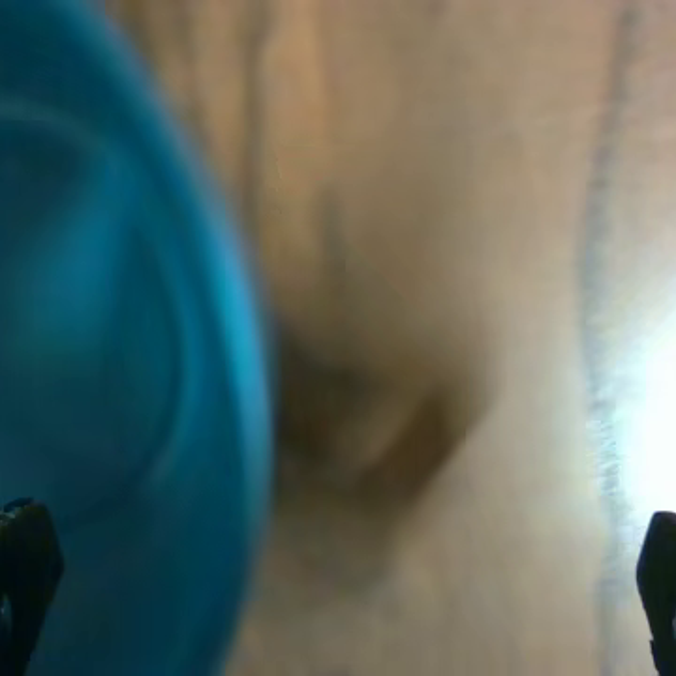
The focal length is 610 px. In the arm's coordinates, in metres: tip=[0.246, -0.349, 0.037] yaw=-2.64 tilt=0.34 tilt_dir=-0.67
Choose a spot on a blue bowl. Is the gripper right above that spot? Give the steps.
Blue bowl: pixel (4, 350)
Going straight down, the gripper lands at: (368, 461)
Offset right in the image ≈ -0.088 m
Offset up in the image ≈ 0.024 m
Image right, in the arm's axes = (cos(yaw), sin(yaw)) = (cos(-2.64), sin(-2.64)) = (-0.877, -0.481)
Image up, in the arm's axes = (-sin(yaw), cos(yaw)) = (0.481, -0.877)
Move = offset right × image right + offset up × image up = -0.088 × (-0.877, -0.481) + 0.024 × (0.481, -0.877) = (0.089, 0.021) m
Target = tip + move = (0.246, -0.349) + (0.089, 0.021) = (0.335, -0.328) m
Length of the move = √(0.089² + 0.021²) = 0.091 m
Lined up (within 0.02 m)? 0.091 ≥ 0.02, so no
